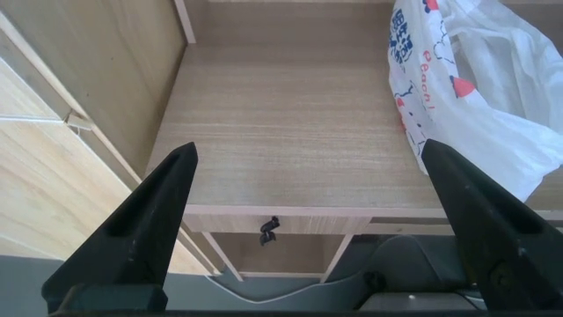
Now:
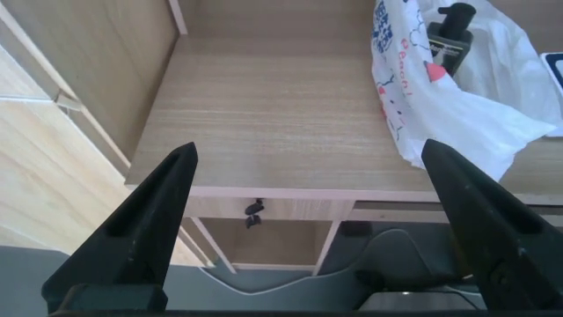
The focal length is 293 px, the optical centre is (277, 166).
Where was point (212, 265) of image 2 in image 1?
[218, 273]
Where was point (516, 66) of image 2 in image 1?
[543, 76]
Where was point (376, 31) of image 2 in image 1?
[394, 40]
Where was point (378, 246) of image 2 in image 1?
[386, 252]
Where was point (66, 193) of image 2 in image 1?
[73, 208]
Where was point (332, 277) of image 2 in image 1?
[339, 284]
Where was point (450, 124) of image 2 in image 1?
[478, 142]
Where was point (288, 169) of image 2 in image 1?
[305, 186]
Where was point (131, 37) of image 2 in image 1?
[140, 49]
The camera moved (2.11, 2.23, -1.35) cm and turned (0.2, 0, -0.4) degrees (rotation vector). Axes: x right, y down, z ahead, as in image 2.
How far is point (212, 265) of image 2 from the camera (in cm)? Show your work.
In image 1: (218, 273)
Lens distortion: small
Corrected for the turn = (218, 273) rotated by (-0.2, 0, 0.4) degrees = (217, 274)
Parallax in y = 274 - 265 = 9 px, too small to triangulate
Estimated depth: about 91.7 cm
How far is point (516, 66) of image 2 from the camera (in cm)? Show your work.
In image 1: (543, 76)
Lens distortion: small
Corrected for the turn = (543, 76) rotated by (-0.2, 0, 0.4) degrees = (543, 79)
Parallax in x = 543 - 516 = 27 px
Pixels from centre = 543 - 277 = 266 px
Depth = (focal length * move right - pixels from centre * move ahead) / parallax = (293 * 2.11 - 266 * (-1.35)) / 27 = (618.23 - (-359.1)) / 27 = 977.33 / 27 = 36.2 cm
